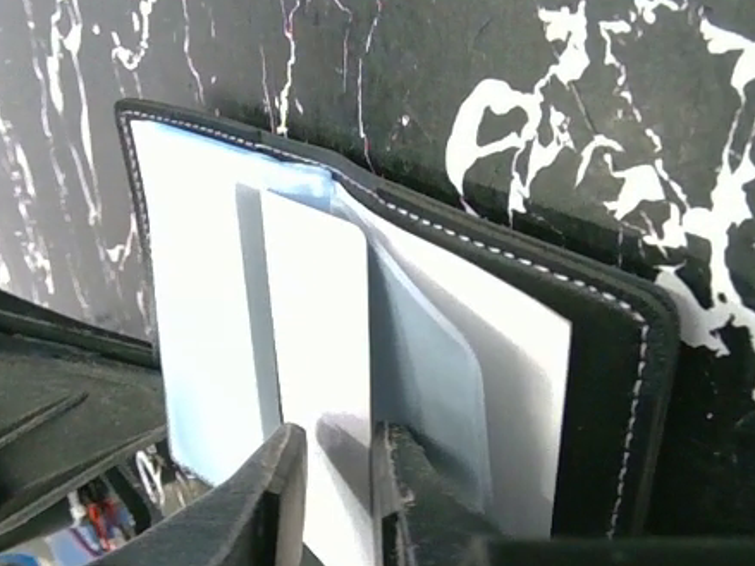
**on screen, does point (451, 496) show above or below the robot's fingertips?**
below

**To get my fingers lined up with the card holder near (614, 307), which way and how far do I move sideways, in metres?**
right 0.039

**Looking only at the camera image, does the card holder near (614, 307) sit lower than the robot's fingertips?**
no

